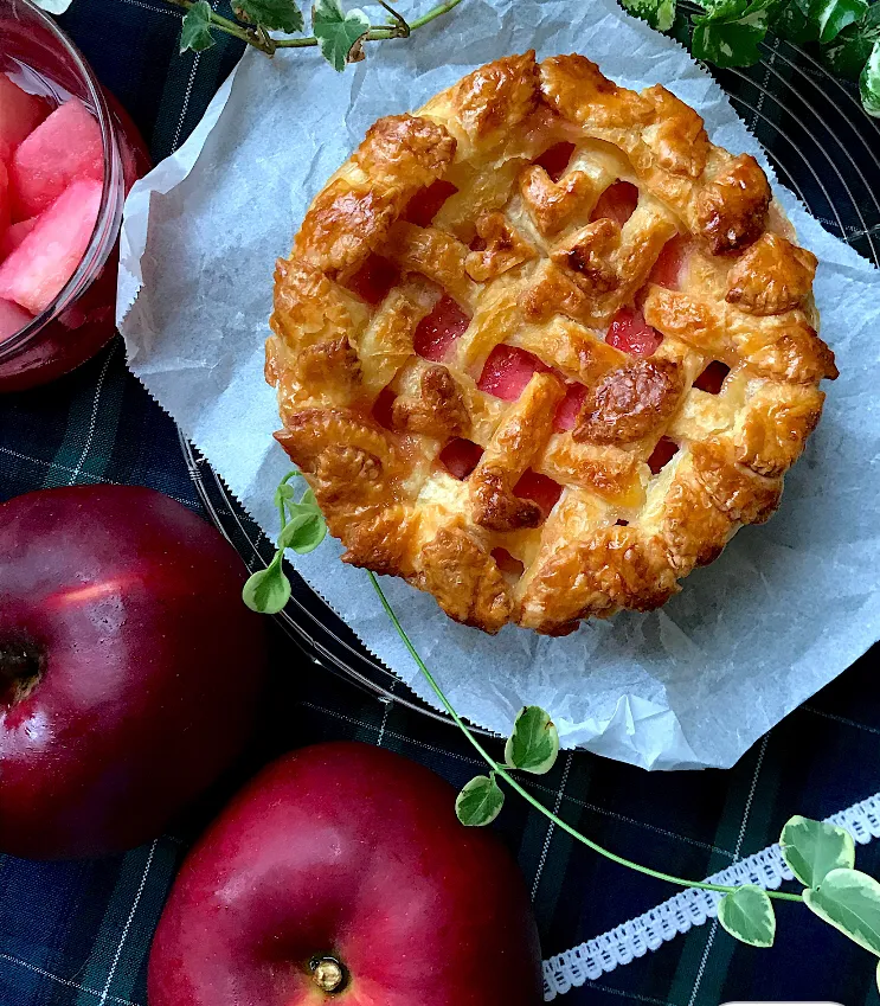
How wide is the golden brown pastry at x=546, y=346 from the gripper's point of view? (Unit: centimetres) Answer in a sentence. The golden brown pastry at x=546, y=346 is roughly 15.2 cm across.
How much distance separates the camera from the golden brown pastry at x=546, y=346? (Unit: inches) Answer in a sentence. The golden brown pastry at x=546, y=346 is at a depth of 18.8 in.
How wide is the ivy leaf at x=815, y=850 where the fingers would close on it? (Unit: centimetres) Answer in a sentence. For the ivy leaf at x=815, y=850, the width is 2.0 cm.
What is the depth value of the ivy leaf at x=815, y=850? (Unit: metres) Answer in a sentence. Relative to the camera, the ivy leaf at x=815, y=850 sits at a depth of 0.461 m.
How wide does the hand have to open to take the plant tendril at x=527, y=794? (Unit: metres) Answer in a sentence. Edge to edge, the plant tendril at x=527, y=794 spans 0.002 m.
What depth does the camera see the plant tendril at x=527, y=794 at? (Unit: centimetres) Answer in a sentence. The camera sees the plant tendril at x=527, y=794 at a depth of 50.0 cm.
